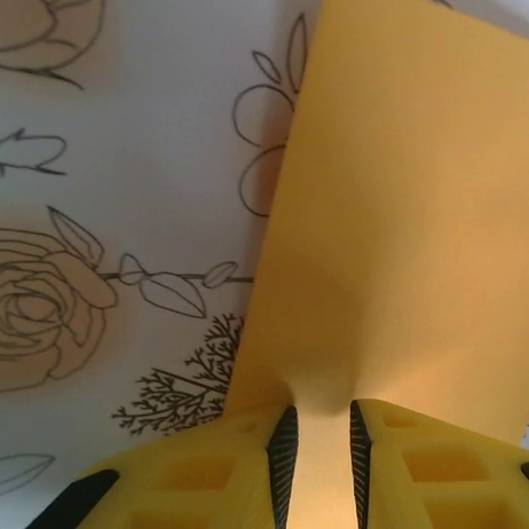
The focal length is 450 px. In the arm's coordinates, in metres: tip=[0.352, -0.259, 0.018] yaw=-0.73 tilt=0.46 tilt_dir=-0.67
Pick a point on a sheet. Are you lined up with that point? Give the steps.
Sheet: pixel (152, 159)
Where the gripper would land: (318, 416)
Error right in the image ≈ -0.024 m
Error up in the image ≈ 0.057 m
Image right, in the arm's axes = (cos(yaw), sin(yaw)) = (cos(-0.73), sin(-0.73)) = (0.745, -0.667)
Image up, in the arm's axes = (-sin(yaw), cos(yaw)) = (0.667, 0.745)
Move = error right × image right + error up × image up = -0.024 × (0.745, -0.667) + 0.057 × (0.667, 0.745) = (0.020, 0.058) m
Goal = tip + move = (0.352, -0.259) + (0.020, 0.058) = (0.372, -0.201) m
Length of the move = √(0.020² + 0.058²) = 0.061 m
Lined up (within 0.02 m)? 0.061 ≥ 0.02, so no
